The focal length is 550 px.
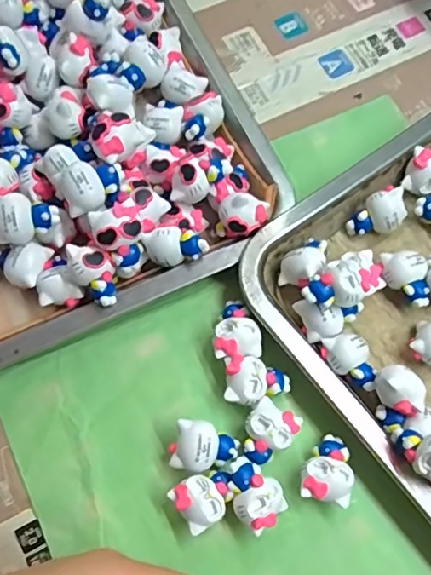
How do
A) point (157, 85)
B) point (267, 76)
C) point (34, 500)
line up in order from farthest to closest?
point (267, 76) → point (157, 85) → point (34, 500)

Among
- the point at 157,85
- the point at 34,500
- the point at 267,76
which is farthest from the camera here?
the point at 267,76

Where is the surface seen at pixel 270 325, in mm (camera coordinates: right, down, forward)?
(29, 23, 294)

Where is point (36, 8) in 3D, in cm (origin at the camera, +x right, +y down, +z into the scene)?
(-10.9, -16.5, 35.6)

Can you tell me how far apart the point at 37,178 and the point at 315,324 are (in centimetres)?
17.5

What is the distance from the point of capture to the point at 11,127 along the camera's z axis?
0.32 meters

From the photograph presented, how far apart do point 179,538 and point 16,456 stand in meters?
0.10

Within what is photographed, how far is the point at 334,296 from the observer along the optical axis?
28.6cm

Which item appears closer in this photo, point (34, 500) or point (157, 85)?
point (34, 500)

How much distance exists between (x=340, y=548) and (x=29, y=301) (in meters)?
0.21

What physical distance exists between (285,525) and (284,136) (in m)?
0.24

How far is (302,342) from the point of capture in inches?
11.51

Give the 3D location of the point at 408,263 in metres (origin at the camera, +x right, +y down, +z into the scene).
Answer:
(0.105, -0.011, 0.308)

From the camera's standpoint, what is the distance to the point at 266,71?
1.287 feet

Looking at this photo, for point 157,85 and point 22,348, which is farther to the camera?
point 157,85

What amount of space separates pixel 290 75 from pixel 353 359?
208 millimetres

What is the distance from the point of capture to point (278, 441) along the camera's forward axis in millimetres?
270

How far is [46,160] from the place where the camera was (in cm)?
31.0

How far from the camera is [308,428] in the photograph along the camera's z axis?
28.5 centimetres

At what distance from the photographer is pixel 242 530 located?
0.870 ft

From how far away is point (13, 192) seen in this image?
29.9 centimetres

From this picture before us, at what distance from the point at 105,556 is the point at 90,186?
7.17 inches
